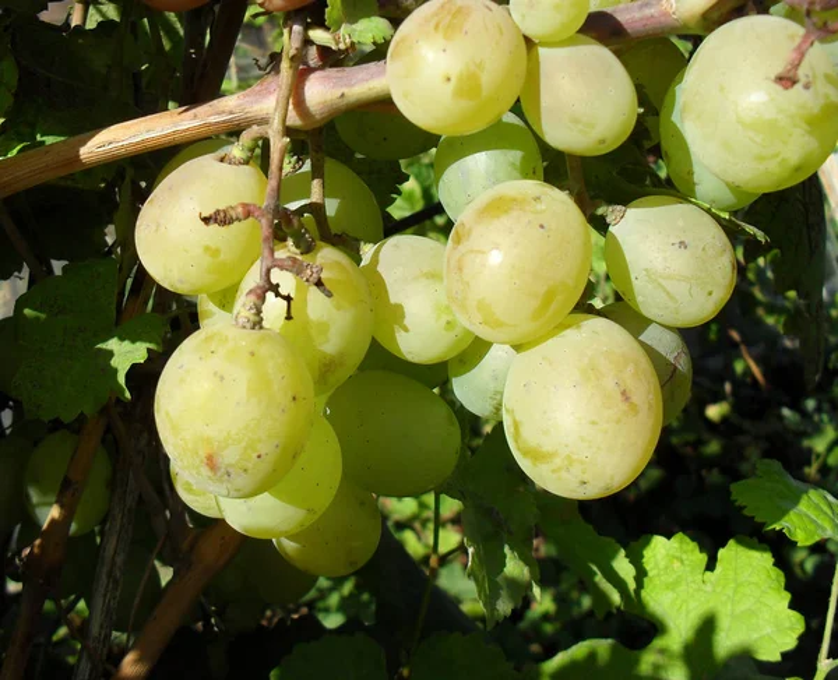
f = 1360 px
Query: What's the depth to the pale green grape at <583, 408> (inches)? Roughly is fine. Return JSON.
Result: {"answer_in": 7}
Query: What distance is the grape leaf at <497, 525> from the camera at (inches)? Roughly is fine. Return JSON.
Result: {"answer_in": 9}
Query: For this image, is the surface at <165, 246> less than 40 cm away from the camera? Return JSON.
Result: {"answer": true}
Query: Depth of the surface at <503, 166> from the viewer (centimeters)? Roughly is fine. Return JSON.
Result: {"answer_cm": 19}
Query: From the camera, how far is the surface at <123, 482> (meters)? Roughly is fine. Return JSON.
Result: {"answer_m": 0.25}
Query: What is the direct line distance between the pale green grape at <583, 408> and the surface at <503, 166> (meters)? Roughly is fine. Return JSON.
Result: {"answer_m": 0.04}
